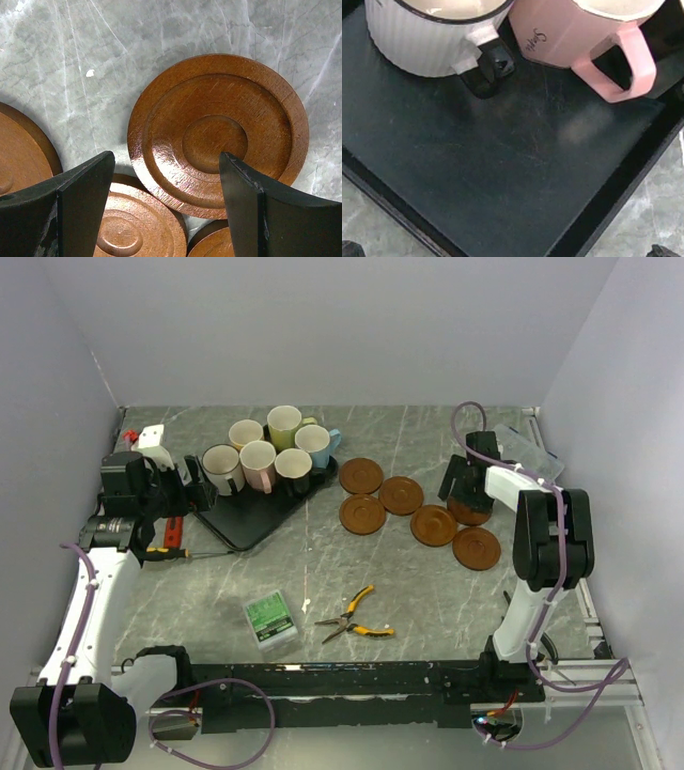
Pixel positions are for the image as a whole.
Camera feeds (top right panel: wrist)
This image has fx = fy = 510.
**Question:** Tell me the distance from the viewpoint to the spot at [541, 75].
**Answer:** 38.7 cm.

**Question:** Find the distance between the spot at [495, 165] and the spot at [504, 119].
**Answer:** 3.4 cm.

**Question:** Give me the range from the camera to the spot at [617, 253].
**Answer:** 36.9 cm.

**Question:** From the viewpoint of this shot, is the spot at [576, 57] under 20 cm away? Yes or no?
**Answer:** No.

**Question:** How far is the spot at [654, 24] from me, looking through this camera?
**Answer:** 31.2 cm.

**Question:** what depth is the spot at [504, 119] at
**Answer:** 37.1 cm.

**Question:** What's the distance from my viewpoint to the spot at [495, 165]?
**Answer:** 36.1 cm.

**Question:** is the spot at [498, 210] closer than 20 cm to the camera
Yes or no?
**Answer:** No.

